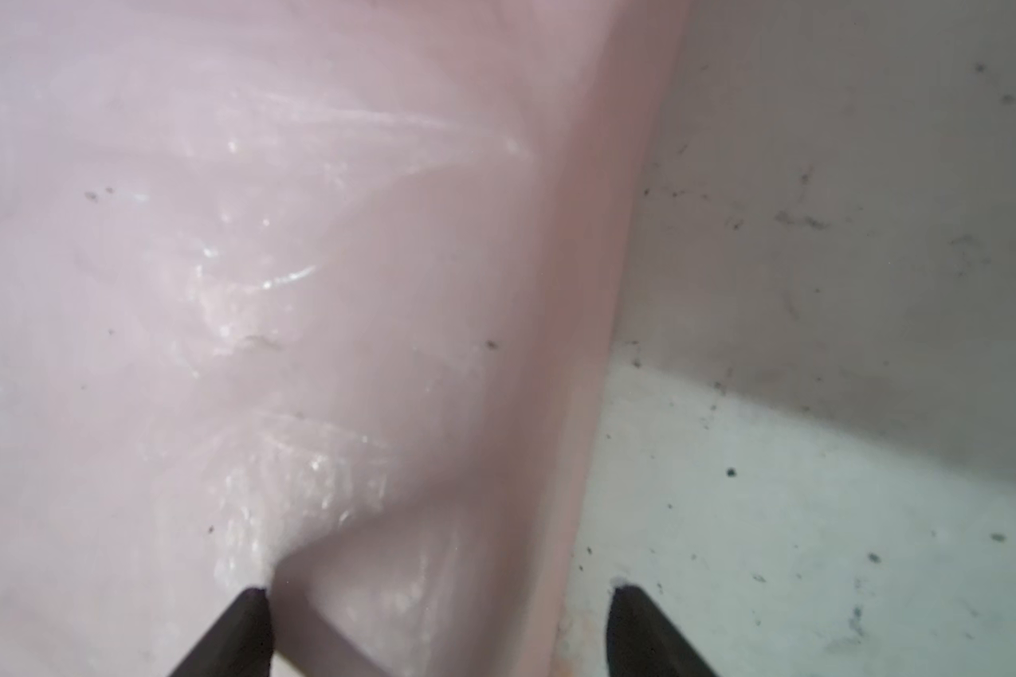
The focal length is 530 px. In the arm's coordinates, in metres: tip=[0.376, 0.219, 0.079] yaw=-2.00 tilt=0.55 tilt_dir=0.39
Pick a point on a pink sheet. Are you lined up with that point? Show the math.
Pink sheet: pixel (187, 221)
Spot straight below the gripper: (529, 473)
Offset right in the image: about -0.033 m
Offset up in the image: about 0.064 m
Image right, in the arm's axes = (cos(yaw), sin(yaw)) = (cos(-2.00), sin(-2.00)) = (-0.416, -0.909)
Image up, in the arm's axes = (-sin(yaw), cos(yaw)) = (0.909, -0.416)
Move = offset right * image right + offset up * image up = -0.033 * (-0.416, -0.909) + 0.064 * (0.909, -0.416) = (0.072, 0.003) m
New position = tip + move = (0.376, 0.219) + (0.072, 0.003) = (0.448, 0.222) m
Distance to move = sqrt(0.072^2 + 0.003^2) = 0.072 m
Lined up (within 0.02 m)? 0.072 >= 0.02, so no
